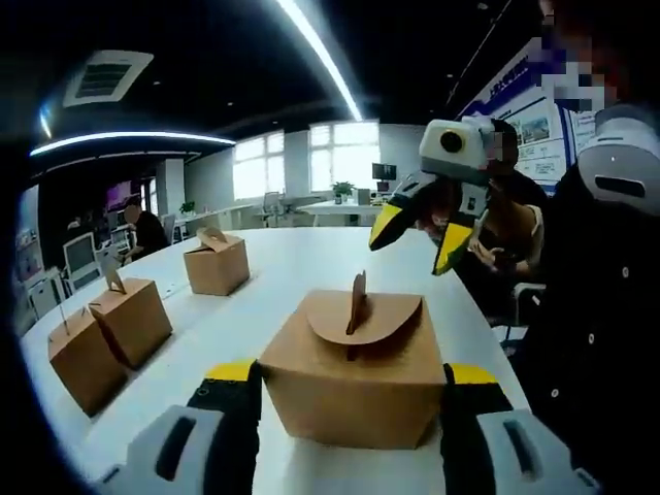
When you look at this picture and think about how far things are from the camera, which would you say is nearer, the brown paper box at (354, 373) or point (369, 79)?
brown paper box at (354, 373)
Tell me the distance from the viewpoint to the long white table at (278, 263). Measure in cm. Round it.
52
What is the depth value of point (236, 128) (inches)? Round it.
143
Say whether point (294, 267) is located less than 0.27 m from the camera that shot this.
no
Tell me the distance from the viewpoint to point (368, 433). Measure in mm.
105
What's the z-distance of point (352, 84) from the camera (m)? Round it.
2.62
